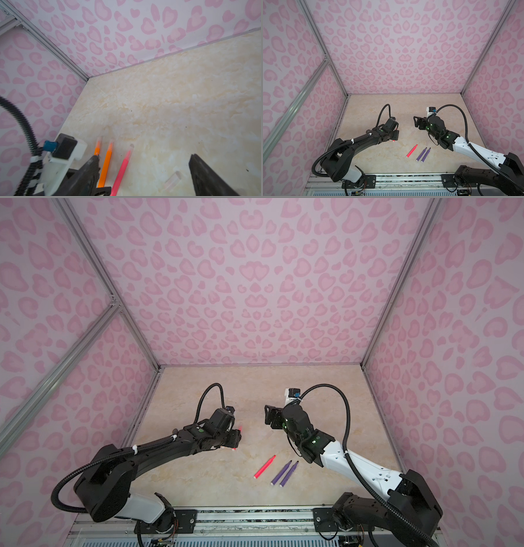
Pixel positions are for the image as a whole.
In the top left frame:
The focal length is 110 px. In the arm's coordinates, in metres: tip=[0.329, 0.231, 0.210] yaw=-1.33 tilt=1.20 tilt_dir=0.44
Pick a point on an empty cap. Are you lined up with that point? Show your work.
Empty cap: pixel (173, 180)
Going straight down, the gripper lands at: (186, 180)
Error right in the image ~ -0.026 m
Error up in the image ~ 0.001 m
Image right, in the arm's axes = (cos(yaw), sin(yaw)) = (cos(-1.33), sin(-1.33)) = (0.238, -0.971)
Image up, in the arm's axes = (-sin(yaw), cos(yaw)) = (0.971, 0.238)
Move = error right * image right + error up * image up = -0.026 * (0.238, -0.971) + 0.001 * (0.971, 0.238) = (-0.005, 0.025) m
Goal = tip + move = (0.329, 0.231) + (-0.005, 0.025) = (0.324, 0.256) m
Distance to move = sqrt((-0.005)**2 + 0.025**2) = 0.025 m
Lined up (within 0.02 m)? 0.025 >= 0.02, so no
